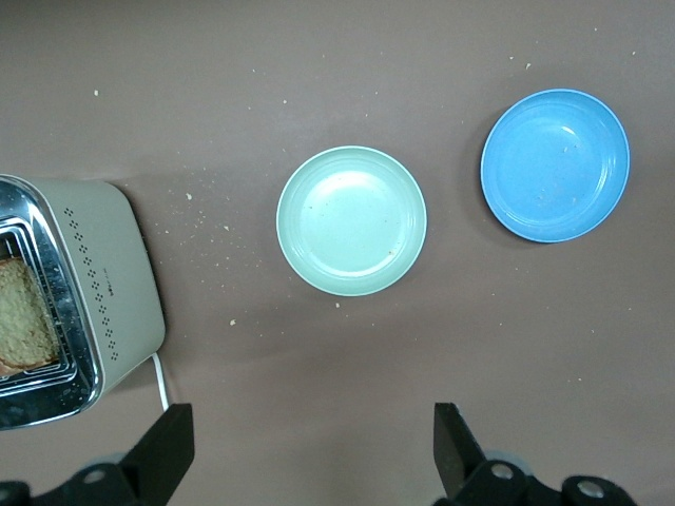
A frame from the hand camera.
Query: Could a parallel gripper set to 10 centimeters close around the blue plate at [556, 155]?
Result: nope
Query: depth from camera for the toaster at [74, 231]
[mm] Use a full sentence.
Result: The camera sees the toaster at [74, 231] at a depth of 411 millimeters.
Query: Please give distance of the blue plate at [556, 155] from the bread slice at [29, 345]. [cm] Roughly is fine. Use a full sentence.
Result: The straight-line distance between the blue plate at [556, 155] and the bread slice at [29, 345] is 65 centimeters.
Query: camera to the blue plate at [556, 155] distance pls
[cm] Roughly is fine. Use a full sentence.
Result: The blue plate at [556, 155] sits 54 centimeters from the camera.
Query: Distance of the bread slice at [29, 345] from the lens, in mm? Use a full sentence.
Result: The camera is separated from the bread slice at [29, 345] by 386 millimeters.
